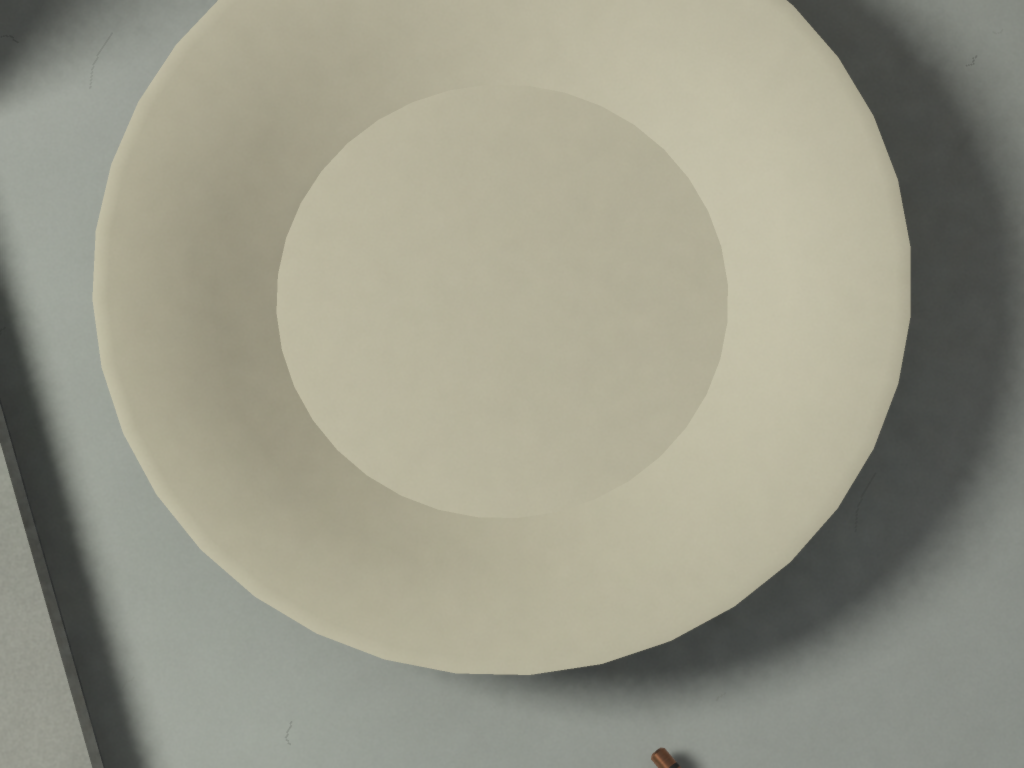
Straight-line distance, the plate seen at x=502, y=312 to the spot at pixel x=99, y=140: 90mm.
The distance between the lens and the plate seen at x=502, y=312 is 878mm.
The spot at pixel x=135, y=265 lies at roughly 865mm from the camera.
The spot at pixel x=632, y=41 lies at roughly 886mm from the camera.
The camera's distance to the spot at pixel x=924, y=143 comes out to 891mm.
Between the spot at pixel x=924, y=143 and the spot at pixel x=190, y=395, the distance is 158mm.
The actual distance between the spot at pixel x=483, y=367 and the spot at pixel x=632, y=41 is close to 73mm.
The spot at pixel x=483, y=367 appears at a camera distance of 875mm.
